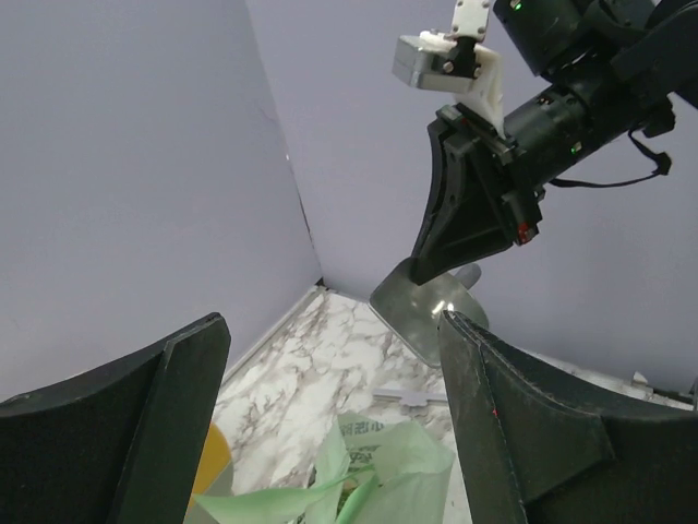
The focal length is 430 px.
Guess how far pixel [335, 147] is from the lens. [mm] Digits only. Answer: 801
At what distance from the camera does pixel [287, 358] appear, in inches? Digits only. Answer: 33.5
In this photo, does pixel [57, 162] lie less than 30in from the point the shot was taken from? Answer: yes
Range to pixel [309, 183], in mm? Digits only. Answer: 899
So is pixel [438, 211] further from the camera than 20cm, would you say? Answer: yes
